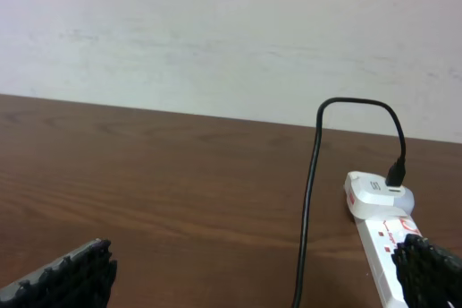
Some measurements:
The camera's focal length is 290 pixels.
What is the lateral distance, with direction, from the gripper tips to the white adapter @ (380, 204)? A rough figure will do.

Looks like 6 inches right.

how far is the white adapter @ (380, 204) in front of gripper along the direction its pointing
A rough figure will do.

Roughly 8 inches.

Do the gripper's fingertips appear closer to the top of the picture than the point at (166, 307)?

Yes.

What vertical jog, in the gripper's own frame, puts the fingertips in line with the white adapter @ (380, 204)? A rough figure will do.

Go 4 inches down.

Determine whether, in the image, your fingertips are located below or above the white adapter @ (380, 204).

In the image, the fingertips are below the white adapter @ (380, 204).

